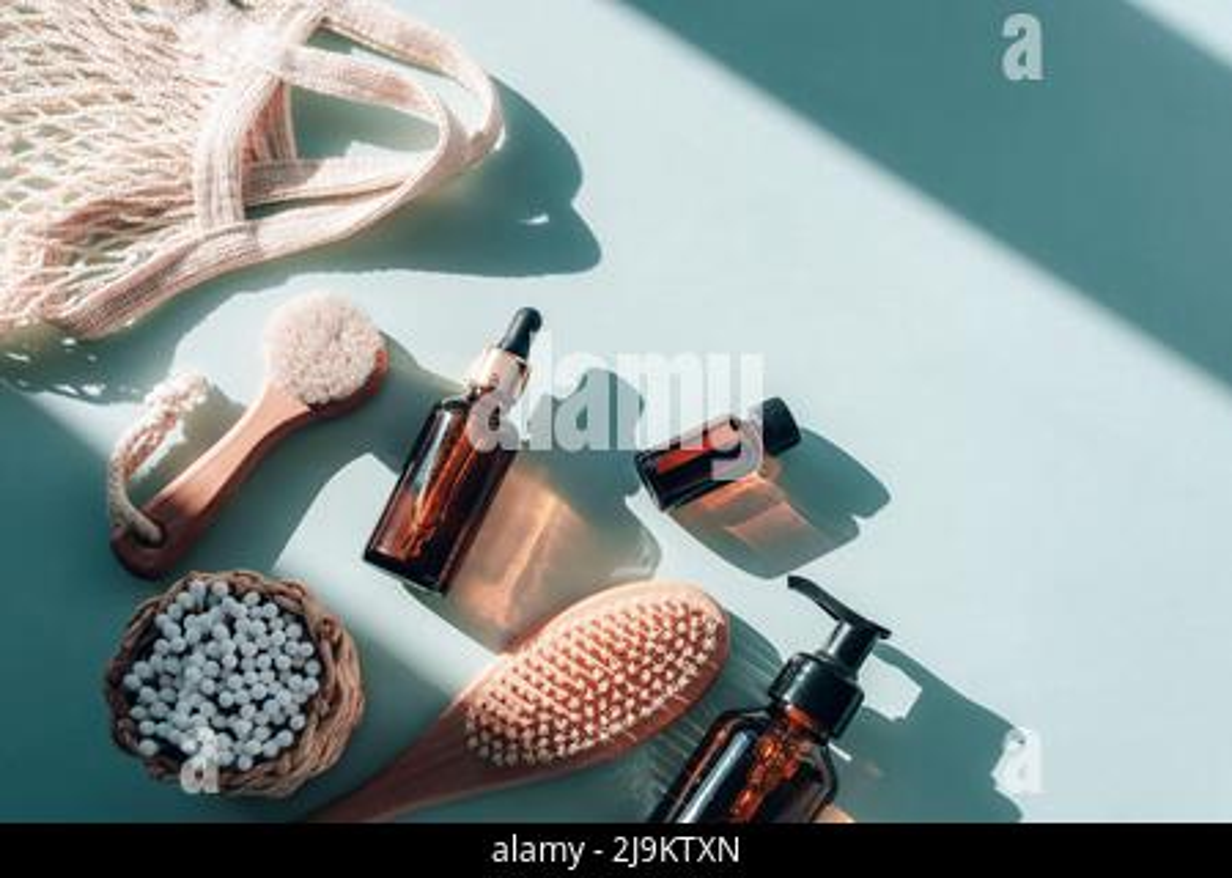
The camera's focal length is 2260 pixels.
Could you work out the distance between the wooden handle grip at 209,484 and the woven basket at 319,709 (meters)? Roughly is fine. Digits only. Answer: 0.10
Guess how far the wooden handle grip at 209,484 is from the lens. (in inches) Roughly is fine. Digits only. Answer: 32
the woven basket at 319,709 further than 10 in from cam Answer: Yes
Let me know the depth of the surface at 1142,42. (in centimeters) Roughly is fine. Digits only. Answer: 87
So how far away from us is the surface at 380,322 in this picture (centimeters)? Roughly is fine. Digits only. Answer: 84
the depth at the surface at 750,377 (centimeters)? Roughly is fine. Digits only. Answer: 84
